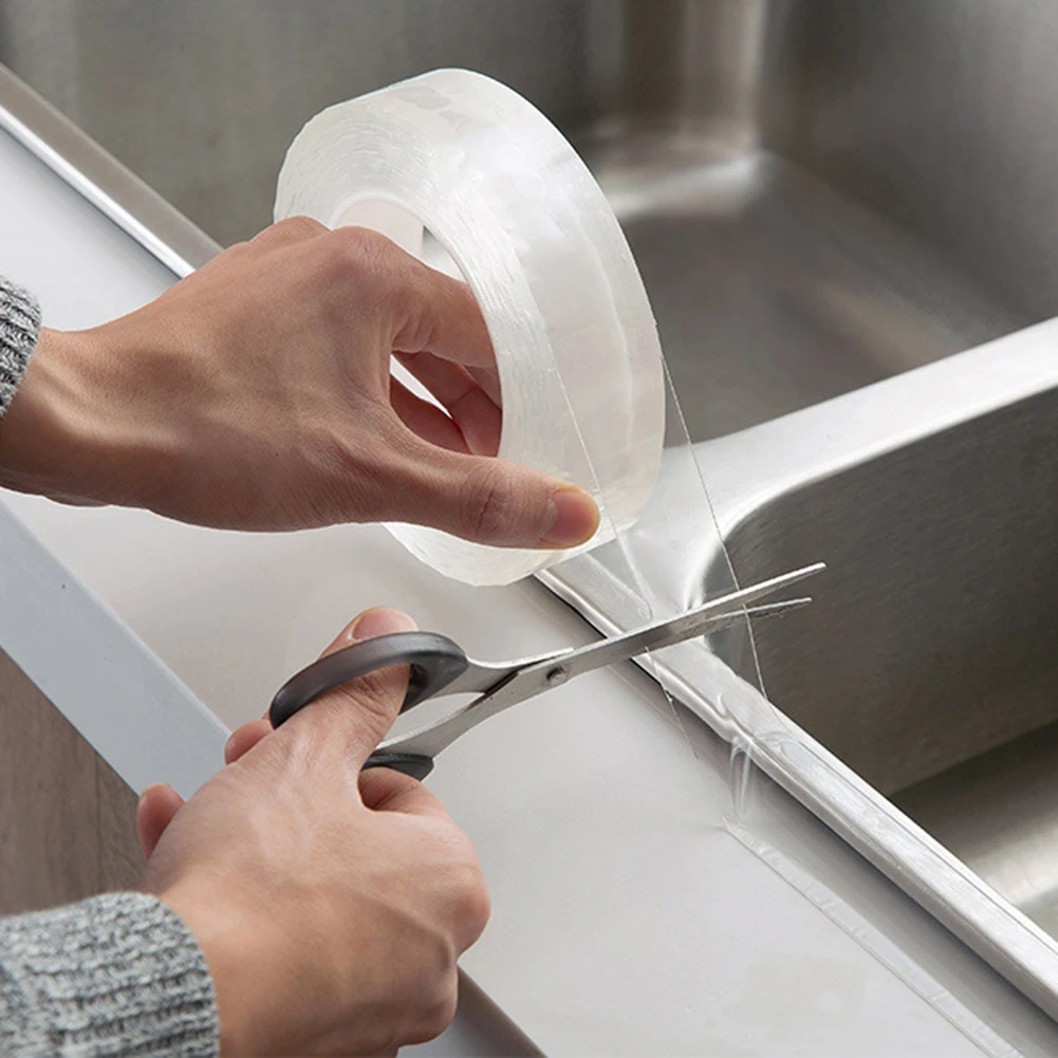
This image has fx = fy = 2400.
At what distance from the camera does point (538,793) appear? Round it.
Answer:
0.71 metres
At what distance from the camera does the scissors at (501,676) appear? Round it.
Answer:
0.70 metres
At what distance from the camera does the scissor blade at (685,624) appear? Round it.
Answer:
0.73 metres
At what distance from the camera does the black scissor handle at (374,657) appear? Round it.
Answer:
0.66 metres
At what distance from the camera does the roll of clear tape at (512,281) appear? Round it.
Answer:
0.72 metres
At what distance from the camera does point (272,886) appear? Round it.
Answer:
0.61 metres
